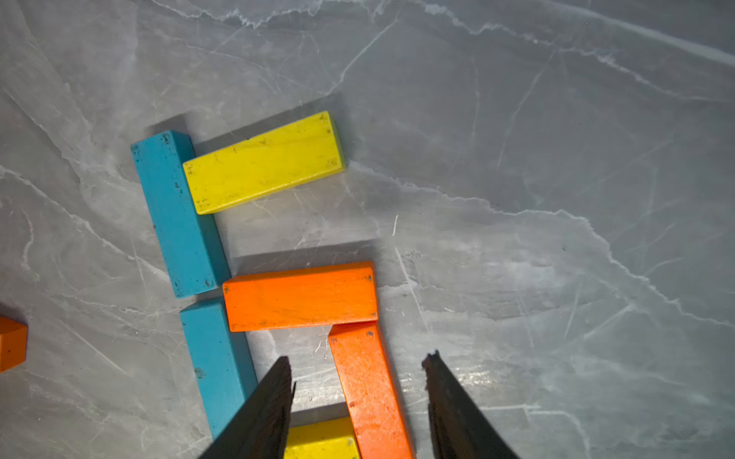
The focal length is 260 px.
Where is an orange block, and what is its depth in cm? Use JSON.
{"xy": [327, 295], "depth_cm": 14.5}
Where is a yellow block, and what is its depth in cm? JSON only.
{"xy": [294, 155], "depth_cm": 14.0}
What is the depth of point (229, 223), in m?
0.17
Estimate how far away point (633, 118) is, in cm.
13.2
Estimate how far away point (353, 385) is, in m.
0.15
